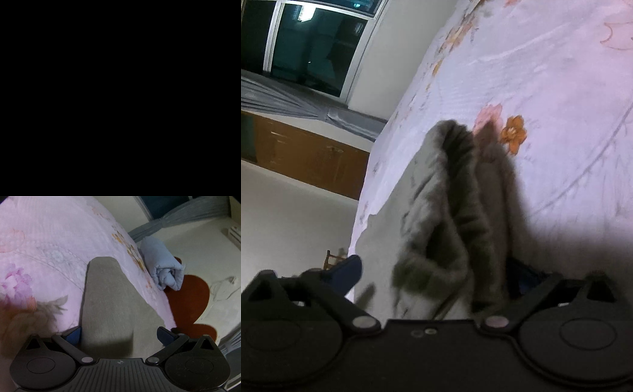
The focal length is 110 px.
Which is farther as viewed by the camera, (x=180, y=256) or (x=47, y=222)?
(x=180, y=256)

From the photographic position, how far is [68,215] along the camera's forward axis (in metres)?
0.216

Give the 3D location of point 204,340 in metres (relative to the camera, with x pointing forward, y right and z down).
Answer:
(0.072, 0.071, 0.034)

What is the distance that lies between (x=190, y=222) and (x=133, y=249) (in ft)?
5.244

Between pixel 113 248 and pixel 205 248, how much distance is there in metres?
1.649

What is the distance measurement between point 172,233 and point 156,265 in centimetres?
128.5

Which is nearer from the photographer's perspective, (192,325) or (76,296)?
(76,296)

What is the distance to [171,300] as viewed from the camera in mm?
1263

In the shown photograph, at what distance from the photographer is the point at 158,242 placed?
1089 mm

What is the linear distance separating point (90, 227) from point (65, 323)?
12.88 inches

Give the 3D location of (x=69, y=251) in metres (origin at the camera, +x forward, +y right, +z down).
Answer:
(0.177, -0.093, -0.090)

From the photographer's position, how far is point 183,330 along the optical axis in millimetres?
1077

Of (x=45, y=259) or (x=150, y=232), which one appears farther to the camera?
(x=150, y=232)

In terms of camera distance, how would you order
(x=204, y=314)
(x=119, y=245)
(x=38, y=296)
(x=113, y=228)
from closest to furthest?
(x=38, y=296), (x=119, y=245), (x=113, y=228), (x=204, y=314)

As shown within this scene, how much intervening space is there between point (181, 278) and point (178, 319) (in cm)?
45.5

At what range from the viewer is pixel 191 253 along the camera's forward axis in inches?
52.90

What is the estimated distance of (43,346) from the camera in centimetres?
6.4

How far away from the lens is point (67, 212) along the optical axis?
217 mm

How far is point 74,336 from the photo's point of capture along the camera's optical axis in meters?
0.107

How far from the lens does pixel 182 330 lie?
1081 mm

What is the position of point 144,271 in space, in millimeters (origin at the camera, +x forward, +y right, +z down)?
(810, 179, -217)

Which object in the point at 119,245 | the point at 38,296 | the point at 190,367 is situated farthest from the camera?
the point at 119,245

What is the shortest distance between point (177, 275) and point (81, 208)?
1.024 m
